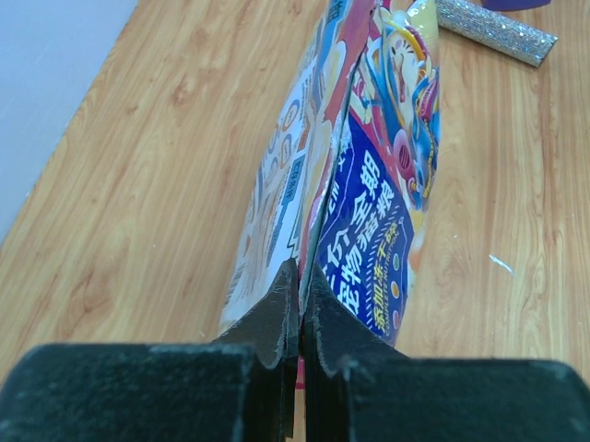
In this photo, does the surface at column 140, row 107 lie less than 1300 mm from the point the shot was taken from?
yes
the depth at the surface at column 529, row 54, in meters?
0.500 m
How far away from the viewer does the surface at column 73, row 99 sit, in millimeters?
587 mm
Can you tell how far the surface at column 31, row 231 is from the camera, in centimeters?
51.1 cm
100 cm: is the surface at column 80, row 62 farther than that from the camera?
no
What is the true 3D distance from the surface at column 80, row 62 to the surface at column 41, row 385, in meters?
0.677 m
